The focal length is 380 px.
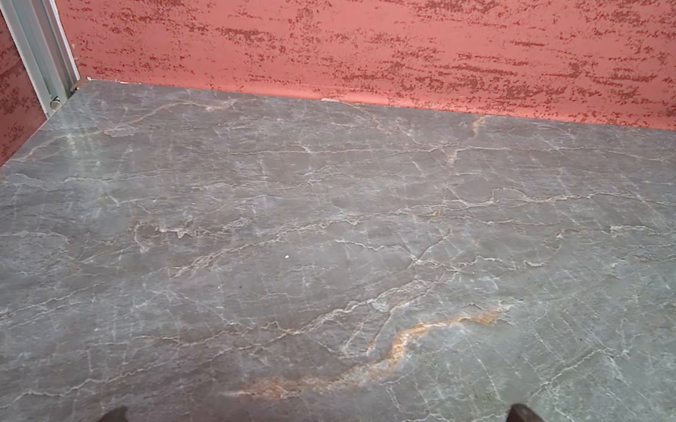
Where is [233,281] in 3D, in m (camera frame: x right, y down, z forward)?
(-0.068, 0.042, 0.238)

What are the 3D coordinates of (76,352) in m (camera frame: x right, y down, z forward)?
(-0.141, 0.071, 0.194)

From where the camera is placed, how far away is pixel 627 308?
0.26m

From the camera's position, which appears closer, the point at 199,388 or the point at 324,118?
the point at 199,388

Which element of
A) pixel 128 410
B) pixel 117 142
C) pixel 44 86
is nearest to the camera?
pixel 128 410

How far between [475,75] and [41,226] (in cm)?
43.5

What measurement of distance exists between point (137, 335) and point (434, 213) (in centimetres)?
22.5

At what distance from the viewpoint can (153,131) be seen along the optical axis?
1.130ft

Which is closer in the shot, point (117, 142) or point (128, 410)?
point (128, 410)

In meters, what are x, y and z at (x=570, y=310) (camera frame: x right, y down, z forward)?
(0.151, 0.061, 0.255)

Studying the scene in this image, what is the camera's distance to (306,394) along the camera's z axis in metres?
0.20

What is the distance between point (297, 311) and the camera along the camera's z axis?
0.23 m

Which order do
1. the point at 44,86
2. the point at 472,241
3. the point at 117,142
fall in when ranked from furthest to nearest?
the point at 44,86, the point at 117,142, the point at 472,241

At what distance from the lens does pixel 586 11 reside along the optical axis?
39.6 cm

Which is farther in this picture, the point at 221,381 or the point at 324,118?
the point at 324,118

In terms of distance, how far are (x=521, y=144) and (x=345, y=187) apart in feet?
0.66

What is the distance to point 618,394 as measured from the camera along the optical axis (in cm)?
21.8

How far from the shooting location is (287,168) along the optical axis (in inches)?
12.90

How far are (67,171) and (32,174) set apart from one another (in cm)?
2.6

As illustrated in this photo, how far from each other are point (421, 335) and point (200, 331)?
0.426ft

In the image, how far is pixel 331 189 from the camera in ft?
1.03

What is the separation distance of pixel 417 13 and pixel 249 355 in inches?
13.66

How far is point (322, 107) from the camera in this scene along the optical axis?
40.6 cm
